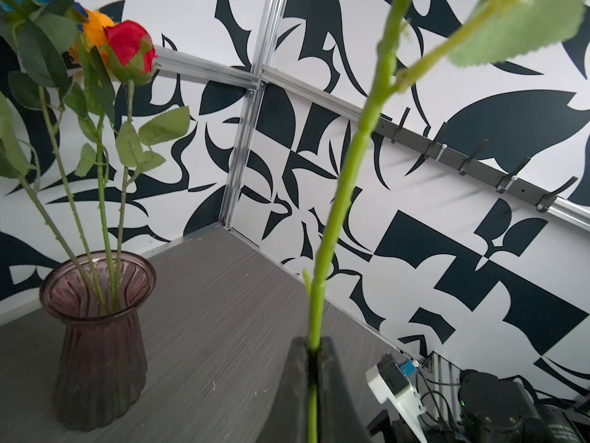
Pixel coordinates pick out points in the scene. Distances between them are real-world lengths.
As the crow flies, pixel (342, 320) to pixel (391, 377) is 13.3 inches.
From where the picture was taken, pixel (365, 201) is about 25.0 inches away.
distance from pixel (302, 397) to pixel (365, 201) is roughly 23.8 inches
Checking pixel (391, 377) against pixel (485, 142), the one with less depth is pixel (391, 377).
